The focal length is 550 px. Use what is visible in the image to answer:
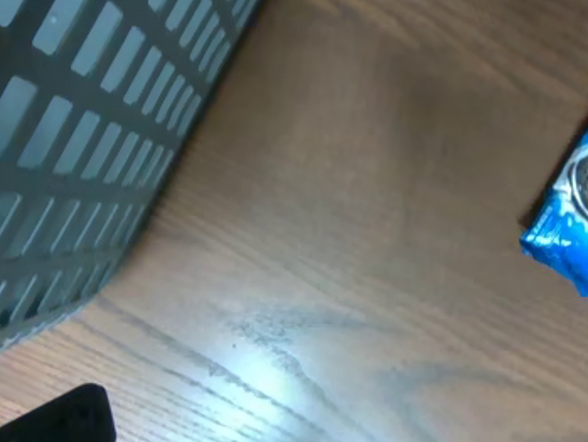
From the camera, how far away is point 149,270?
38.4 cm

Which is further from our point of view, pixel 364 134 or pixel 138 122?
pixel 364 134

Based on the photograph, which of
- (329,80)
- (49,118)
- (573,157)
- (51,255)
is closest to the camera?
(49,118)

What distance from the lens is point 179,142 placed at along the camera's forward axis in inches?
14.18

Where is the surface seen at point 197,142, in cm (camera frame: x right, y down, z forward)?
(-6.3, -5.3, 38.4)

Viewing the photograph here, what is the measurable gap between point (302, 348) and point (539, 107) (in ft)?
0.754

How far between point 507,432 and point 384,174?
192 millimetres

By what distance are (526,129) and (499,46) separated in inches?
2.37

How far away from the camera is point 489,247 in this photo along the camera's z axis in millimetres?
355

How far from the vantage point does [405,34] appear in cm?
36.9

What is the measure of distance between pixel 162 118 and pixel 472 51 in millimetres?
210

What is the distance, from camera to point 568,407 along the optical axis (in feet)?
1.126

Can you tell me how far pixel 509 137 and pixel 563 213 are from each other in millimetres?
65

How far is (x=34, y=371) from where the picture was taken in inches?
15.39

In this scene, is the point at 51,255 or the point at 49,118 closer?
the point at 49,118

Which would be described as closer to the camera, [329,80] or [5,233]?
[5,233]

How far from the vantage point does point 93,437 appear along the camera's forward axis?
103mm

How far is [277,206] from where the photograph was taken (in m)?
0.375

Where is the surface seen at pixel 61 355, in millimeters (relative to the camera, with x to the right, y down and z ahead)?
(-153, 90, 389)

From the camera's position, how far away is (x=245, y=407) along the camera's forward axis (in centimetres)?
37.2

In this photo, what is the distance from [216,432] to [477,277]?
203mm

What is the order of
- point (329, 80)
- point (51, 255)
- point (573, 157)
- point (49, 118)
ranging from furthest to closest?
point (329, 80) > point (573, 157) > point (51, 255) > point (49, 118)

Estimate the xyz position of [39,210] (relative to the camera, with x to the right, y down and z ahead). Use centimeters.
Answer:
(-9.5, -0.4, 22.2)
